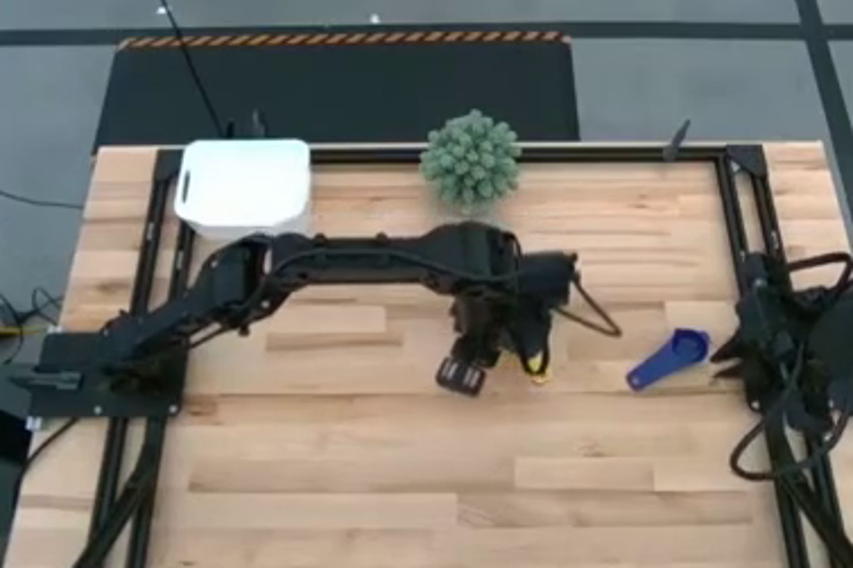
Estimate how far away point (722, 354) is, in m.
0.75
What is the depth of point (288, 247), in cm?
72.1
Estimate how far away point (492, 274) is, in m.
0.74
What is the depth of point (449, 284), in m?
0.74
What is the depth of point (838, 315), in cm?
56.3
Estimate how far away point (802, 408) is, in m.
0.64
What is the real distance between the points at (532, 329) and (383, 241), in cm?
22.8
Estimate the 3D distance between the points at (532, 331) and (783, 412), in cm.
29.8
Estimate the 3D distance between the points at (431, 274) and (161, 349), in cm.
38.0
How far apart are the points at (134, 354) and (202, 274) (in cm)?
17.8
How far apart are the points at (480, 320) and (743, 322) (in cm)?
29.6
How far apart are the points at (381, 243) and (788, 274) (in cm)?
41.6
